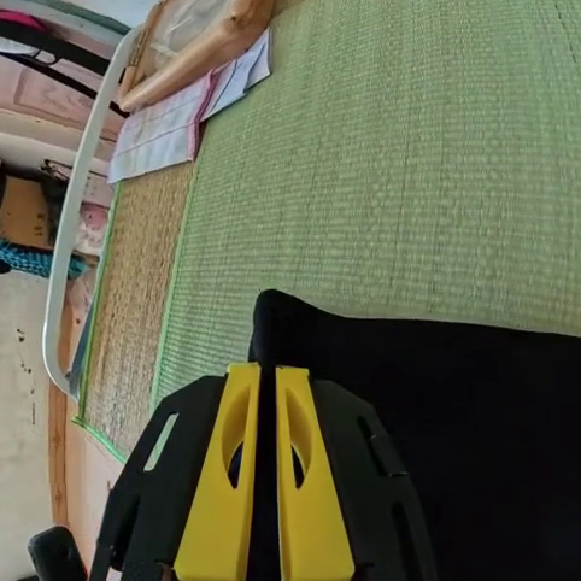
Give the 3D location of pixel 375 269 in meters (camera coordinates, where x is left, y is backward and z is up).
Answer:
(-0.062, -0.247, 0.017)

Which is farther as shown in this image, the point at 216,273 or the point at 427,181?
the point at 216,273

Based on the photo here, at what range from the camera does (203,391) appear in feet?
0.32

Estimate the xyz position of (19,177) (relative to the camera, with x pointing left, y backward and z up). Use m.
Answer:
(1.427, -1.477, 0.718)

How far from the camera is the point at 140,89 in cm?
50.0

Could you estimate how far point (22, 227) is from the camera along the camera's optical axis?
1.47 m

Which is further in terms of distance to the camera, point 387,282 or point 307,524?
point 387,282

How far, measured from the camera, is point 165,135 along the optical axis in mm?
478

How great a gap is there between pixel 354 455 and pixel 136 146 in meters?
0.62

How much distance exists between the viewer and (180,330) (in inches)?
14.78

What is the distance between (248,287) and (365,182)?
14.2 centimetres

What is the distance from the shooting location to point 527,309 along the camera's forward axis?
178 mm

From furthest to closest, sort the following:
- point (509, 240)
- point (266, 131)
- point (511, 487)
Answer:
point (266, 131), point (509, 240), point (511, 487)

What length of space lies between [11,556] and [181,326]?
3.26m

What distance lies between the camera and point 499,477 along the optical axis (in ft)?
0.49

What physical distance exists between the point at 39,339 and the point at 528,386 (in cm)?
267.5

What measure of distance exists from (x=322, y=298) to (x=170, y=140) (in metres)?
0.36

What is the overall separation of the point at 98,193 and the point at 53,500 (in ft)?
8.00

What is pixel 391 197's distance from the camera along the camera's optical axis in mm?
252

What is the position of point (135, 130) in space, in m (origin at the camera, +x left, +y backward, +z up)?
(0.268, -0.559, 0.304)

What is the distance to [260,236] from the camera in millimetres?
328

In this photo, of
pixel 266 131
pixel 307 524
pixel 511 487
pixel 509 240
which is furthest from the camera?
pixel 266 131
